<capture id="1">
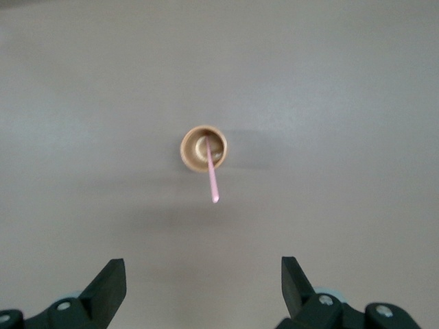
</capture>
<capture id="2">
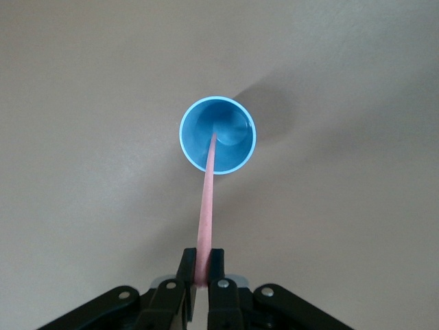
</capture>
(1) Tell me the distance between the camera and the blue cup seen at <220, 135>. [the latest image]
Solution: It's roughly 35.9 centimeters from the lens.
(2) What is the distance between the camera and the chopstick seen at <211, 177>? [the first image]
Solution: 45.9 centimeters, roughly.
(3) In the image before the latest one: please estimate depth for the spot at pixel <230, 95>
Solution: Depth: 57.6 centimeters.
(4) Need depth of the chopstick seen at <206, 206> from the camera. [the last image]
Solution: 19.0 centimeters or so.
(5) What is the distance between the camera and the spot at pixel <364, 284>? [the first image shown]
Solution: Maybe 59.3 centimeters.
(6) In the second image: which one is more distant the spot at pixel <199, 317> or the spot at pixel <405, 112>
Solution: The spot at pixel <199, 317> is the farther one.
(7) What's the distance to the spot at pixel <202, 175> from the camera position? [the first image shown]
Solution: It's 59.8 centimeters away.
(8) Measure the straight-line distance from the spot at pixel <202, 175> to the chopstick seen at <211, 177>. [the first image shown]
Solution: Somewhere around 14.1 centimeters.
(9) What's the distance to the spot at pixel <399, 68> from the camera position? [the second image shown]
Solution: The camera is 32.0 centimeters from the spot at pixel <399, 68>.
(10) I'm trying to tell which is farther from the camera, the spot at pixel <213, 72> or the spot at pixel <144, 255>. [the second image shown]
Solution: The spot at pixel <144, 255>, I'd say.
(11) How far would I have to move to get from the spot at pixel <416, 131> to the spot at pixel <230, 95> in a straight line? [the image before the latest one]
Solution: Just about 39.8 centimeters.
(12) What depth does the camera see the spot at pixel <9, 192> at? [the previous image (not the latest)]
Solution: About 63.8 centimeters.
